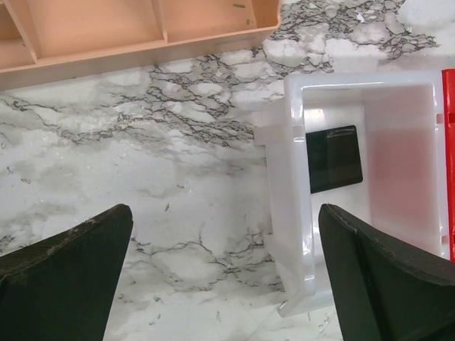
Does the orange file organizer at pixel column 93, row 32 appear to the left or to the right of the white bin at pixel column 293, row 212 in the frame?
left
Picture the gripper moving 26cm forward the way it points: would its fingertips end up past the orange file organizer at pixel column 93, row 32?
yes
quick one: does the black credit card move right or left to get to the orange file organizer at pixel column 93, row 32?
left
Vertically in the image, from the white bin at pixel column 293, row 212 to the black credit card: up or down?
up
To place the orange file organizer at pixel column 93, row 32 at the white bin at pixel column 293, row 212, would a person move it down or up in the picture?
down
